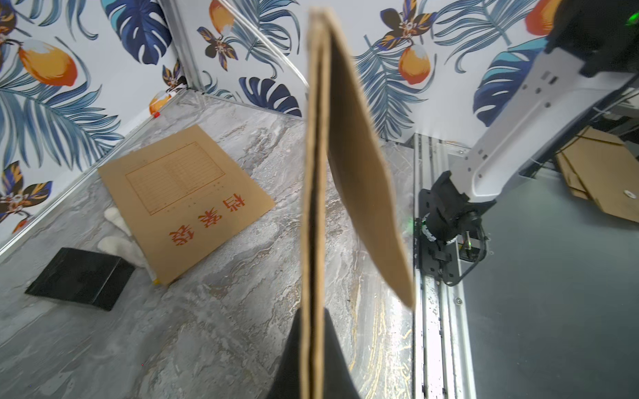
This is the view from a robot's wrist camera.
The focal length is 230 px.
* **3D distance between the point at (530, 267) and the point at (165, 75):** 100.3 centimetres
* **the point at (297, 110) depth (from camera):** 75.2 centimetres
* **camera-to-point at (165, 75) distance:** 64.8 centimetres
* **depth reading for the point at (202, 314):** 37.5 centimetres
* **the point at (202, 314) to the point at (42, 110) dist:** 45.6 centimetres
